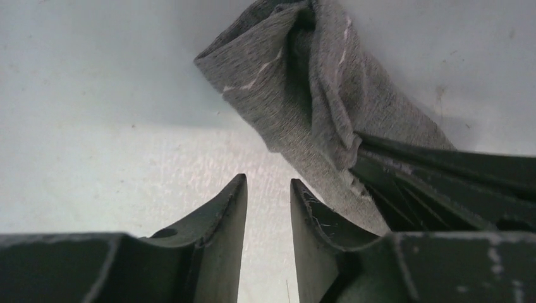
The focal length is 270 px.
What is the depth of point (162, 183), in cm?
17.7
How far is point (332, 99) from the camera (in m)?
0.119
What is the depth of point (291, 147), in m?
0.168
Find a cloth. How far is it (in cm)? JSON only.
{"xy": [287, 64], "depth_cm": 14.2}
